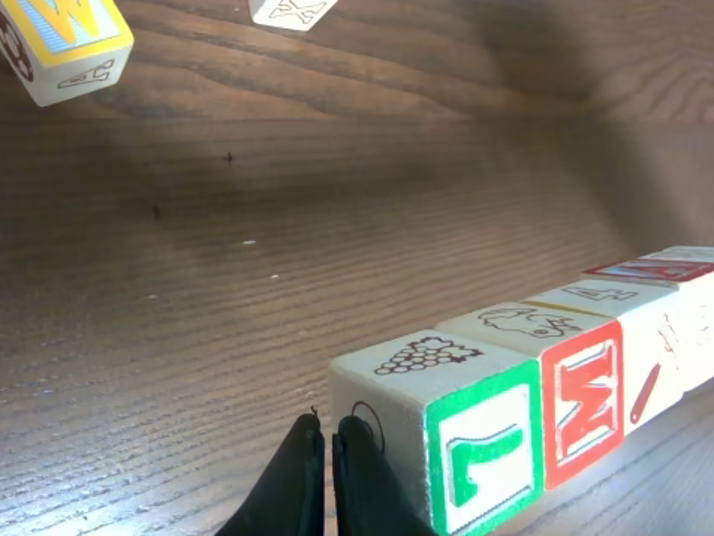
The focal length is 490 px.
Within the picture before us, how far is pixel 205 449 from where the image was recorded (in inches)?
7.06

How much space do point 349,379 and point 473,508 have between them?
3.1cm

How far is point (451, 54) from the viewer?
11.48 inches

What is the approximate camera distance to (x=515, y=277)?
305 millimetres

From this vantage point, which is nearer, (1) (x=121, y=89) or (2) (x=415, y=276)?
(1) (x=121, y=89)

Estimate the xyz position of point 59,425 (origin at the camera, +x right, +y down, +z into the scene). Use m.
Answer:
(-0.097, 0.051, 0.151)

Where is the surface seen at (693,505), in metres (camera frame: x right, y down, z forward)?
(0.278, 0.196, 0.412)

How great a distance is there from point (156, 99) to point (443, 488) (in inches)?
6.66

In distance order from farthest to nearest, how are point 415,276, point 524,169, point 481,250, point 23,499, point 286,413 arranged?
1. point 524,169
2. point 481,250
3. point 415,276
4. point 286,413
5. point 23,499

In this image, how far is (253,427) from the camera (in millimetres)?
191

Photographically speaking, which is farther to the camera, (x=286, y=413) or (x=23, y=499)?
(x=286, y=413)

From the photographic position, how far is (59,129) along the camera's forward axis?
6.31 inches

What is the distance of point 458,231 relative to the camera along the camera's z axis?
0.278 m

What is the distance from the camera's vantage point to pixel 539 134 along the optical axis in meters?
0.339

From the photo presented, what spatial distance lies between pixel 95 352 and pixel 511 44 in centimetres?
31.4

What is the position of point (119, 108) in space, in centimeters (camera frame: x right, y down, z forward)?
(-8.7, -5.8, 17.3)

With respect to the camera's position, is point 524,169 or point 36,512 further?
point 524,169

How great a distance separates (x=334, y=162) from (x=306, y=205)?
0.028 m

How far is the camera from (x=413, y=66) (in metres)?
0.270

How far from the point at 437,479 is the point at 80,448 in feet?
0.426

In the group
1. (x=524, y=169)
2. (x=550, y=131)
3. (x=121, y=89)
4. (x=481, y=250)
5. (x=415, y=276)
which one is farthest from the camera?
(x=550, y=131)

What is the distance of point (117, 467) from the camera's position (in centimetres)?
16.0

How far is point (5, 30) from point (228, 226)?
94 mm
